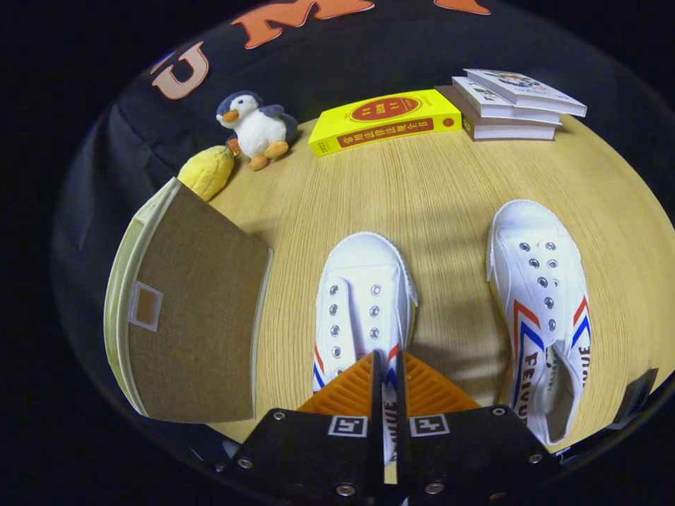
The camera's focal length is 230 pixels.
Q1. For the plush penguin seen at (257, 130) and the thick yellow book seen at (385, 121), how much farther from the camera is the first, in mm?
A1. 79 mm

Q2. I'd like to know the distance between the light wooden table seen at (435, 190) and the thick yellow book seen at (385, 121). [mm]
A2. 182 mm

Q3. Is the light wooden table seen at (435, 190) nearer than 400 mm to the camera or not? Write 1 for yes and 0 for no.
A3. 1

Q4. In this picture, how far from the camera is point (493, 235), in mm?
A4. 164 mm

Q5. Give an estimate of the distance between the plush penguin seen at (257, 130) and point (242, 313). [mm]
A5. 404 mm

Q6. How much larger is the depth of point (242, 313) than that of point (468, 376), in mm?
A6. 108 mm

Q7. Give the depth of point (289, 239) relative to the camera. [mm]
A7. 314 mm

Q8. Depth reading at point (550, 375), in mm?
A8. 87 mm

